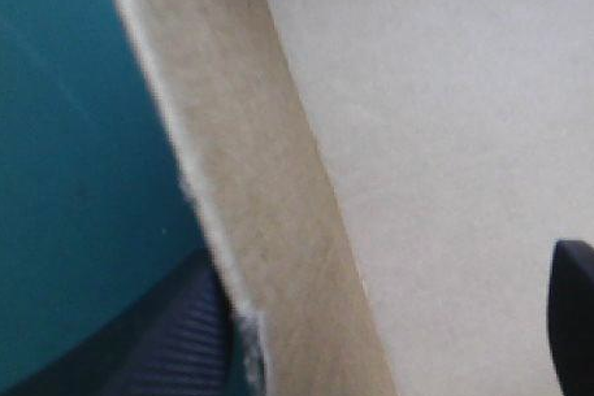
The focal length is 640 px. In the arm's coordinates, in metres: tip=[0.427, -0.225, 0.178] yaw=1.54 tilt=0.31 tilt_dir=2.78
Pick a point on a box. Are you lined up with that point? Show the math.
Box: at (430, 62)
Going straight down, the gripper lands at: (360, 194)
Offset right in the image ~ 0.026 m
Offset up in the image ~ 0.045 m
Image right, in the arm's axes = (cos(yaw), sin(yaw)) = (cos(1.54), sin(1.54)) = (0.031, 1.000)
Image up, in the arm's axes = (-sin(yaw), cos(yaw)) = (-1.000, 0.031)
Move = offset right * image right + offset up * image up = 0.026 * (0.031, 1.000) + 0.045 * (-1.000, 0.031) = (-0.044, 0.027) m
New position = tip + move = (0.427, -0.225) + (-0.044, 0.027) = (0.383, -0.198) m
Distance to move = sqrt((-0.044)**2 + 0.027**2) = 0.052 m
Lined up (within 0.02 m)? 0.052 >= 0.02, so no
